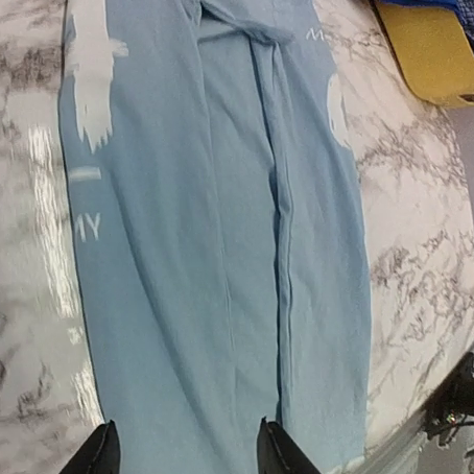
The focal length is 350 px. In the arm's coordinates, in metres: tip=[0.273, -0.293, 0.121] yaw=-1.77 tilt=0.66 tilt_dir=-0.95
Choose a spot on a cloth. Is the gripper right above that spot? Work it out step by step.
Cloth: pixel (214, 188)
Going straight down, the gripper lands at: (97, 358)
Error right in the image ≈ 0.077 m
Error up in the image ≈ 0.102 m
Image right, in the arm's axes = (cos(yaw), sin(yaw)) = (cos(-1.77), sin(-1.77)) = (-0.198, -0.980)
Image up, in the arm's axes = (-sin(yaw), cos(yaw)) = (0.980, -0.198)
Move = error right * image right + error up * image up = 0.077 * (-0.198, -0.980) + 0.102 * (0.980, -0.198) = (0.085, -0.096) m
Goal = tip + move = (0.273, -0.293) + (0.085, -0.096) = (0.358, -0.389) m
Distance to move = sqrt(0.085^2 + (-0.096)^2) = 0.128 m
Lined up (within 0.02 m)? 0.128 >= 0.02, so no
